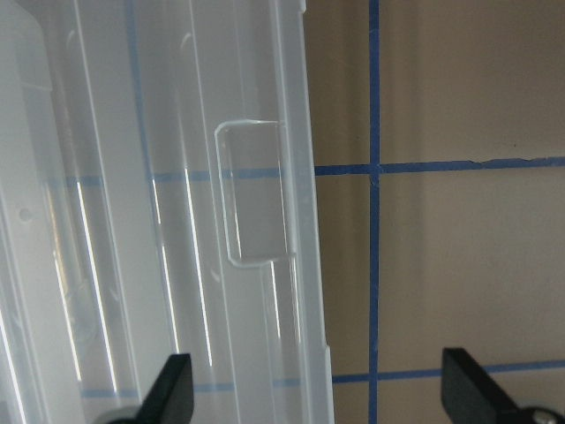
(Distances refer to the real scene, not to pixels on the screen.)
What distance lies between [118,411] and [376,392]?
0.960 ft

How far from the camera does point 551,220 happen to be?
446 mm

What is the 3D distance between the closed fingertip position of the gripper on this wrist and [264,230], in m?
0.28

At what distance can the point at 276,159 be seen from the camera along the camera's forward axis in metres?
0.42

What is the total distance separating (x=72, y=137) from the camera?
405mm

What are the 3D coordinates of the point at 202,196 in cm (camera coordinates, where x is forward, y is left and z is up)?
(42.3, 8.4, 1.6)

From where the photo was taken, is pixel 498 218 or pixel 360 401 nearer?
pixel 498 218

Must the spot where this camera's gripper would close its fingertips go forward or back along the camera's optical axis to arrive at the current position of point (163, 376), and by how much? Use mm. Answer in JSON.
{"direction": "back", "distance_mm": 33}

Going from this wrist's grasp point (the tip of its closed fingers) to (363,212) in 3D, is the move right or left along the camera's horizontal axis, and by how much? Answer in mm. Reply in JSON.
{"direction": "right", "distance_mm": 72}

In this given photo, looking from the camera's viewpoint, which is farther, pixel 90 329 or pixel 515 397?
pixel 515 397

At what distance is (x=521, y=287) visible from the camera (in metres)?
0.46

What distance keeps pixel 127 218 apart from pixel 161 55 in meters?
0.17

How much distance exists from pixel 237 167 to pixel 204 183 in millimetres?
38

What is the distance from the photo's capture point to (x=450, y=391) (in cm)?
13.8

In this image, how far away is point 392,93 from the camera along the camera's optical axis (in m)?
0.41

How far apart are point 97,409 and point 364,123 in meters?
0.43

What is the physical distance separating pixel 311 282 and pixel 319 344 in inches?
1.54

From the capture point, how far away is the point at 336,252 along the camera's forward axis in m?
0.44

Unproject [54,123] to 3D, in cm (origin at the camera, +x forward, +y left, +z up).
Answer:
(40.1, 22.5, 8.7)

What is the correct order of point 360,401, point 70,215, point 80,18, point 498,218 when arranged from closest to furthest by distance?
point 80,18
point 70,215
point 498,218
point 360,401

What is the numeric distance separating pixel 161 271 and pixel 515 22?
1.445 ft

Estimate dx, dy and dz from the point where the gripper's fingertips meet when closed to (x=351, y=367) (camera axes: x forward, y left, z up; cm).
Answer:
(30.7, -6.5, -12.0)

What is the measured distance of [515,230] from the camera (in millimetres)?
446

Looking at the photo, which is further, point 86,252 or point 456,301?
point 456,301

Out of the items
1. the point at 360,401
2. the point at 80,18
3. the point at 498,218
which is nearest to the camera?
the point at 80,18

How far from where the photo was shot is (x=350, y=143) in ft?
1.38

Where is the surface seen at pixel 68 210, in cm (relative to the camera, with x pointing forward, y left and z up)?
(41.5, 21.8, 0.1)
